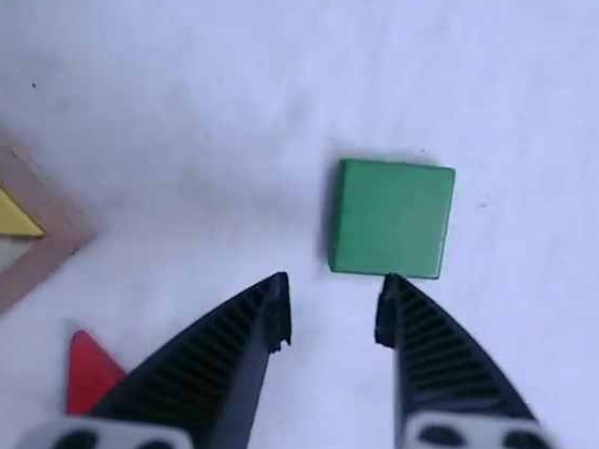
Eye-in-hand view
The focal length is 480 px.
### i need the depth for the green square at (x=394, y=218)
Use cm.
The camera is 14.4 cm from the green square at (x=394, y=218).

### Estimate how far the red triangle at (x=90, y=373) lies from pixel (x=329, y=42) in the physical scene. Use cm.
About 12.5 cm, straight-line.

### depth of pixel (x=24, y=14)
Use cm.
Close to 13.7 cm.

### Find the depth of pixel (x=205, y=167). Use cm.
Approximately 14.8 cm.

